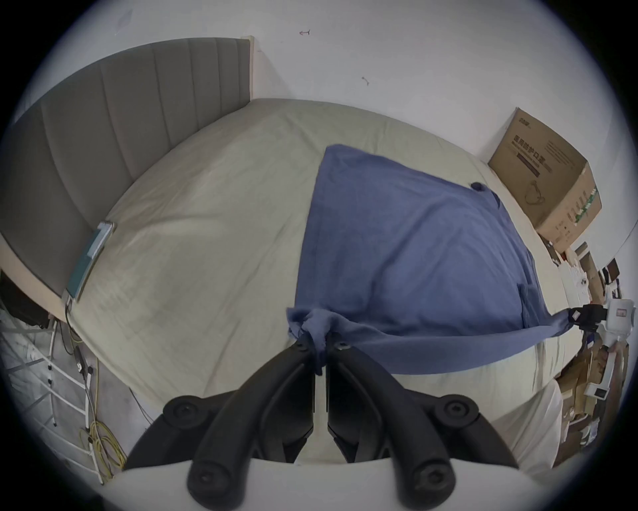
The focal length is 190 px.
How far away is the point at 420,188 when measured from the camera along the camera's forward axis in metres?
0.367

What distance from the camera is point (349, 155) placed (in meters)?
0.386

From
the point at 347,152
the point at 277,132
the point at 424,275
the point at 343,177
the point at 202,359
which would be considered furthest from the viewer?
the point at 277,132

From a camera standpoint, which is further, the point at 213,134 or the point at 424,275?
the point at 213,134

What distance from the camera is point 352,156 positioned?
38.5 cm

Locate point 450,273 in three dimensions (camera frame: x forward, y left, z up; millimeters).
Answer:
(249, -205, -27)

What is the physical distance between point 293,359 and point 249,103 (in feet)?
3.483

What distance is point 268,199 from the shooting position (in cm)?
28.5

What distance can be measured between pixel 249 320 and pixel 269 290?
4.1 centimetres

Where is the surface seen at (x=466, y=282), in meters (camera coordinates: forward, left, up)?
(0.245, -0.238, -0.042)

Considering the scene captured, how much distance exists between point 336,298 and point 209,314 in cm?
14.2

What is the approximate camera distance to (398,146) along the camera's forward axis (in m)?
0.506

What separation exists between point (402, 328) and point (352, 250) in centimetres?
11.8

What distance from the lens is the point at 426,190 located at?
1.200 ft

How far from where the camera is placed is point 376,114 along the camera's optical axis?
757 millimetres

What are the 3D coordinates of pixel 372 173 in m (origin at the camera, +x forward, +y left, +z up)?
(0.362, -0.111, 0.173)

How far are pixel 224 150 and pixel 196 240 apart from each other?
0.279m

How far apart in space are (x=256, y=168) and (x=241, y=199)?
0.095 metres

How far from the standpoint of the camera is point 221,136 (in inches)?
16.58

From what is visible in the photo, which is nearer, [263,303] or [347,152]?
[263,303]

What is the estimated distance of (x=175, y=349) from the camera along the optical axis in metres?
0.147

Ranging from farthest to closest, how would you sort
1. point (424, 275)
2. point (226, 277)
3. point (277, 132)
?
point (277, 132), point (424, 275), point (226, 277)

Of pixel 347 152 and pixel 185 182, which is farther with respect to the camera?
pixel 347 152
